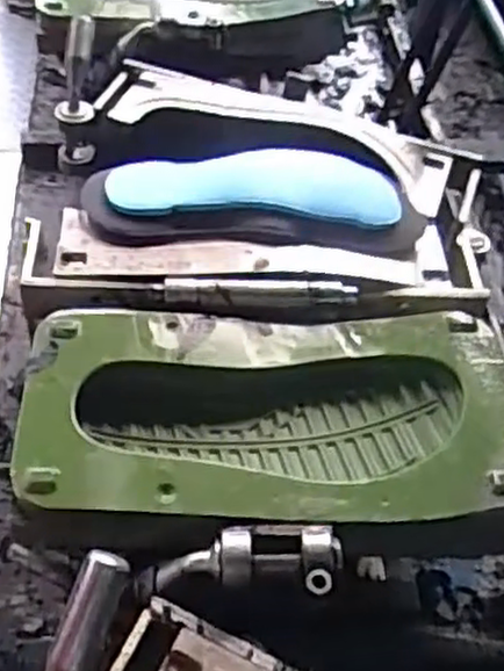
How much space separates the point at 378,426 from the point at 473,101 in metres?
1.842

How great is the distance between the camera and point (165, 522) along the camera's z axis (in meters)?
0.536

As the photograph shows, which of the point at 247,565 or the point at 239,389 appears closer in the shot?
the point at 247,565

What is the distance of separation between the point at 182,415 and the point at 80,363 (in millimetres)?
82

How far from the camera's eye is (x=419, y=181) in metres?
0.776

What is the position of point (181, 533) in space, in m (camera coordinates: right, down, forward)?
(-0.045, 0.126, 0.543)

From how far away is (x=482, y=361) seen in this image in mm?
620

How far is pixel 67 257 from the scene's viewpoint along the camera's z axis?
67.9 centimetres

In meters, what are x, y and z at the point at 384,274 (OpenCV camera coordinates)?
(0.107, -0.049, 0.684)

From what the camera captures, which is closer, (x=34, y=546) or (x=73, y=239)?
(x=34, y=546)

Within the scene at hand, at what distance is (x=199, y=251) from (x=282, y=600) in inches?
11.04

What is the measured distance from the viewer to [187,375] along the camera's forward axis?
24.14 inches

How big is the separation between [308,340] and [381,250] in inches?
4.43

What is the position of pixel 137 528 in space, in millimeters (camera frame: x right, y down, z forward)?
(-73, 123, 539)

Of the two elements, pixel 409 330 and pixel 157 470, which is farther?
pixel 409 330

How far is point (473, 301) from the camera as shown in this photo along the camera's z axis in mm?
681

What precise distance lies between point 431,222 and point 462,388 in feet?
0.609

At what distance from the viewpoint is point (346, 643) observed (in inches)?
25.72

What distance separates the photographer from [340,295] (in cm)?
66.2

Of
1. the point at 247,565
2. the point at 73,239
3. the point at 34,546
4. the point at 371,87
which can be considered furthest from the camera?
the point at 371,87

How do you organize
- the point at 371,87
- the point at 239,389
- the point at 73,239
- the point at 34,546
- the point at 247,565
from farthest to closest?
the point at 371,87 > the point at 73,239 > the point at 239,389 > the point at 34,546 > the point at 247,565

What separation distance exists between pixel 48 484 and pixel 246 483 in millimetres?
127

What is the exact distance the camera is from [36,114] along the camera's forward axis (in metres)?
1.034
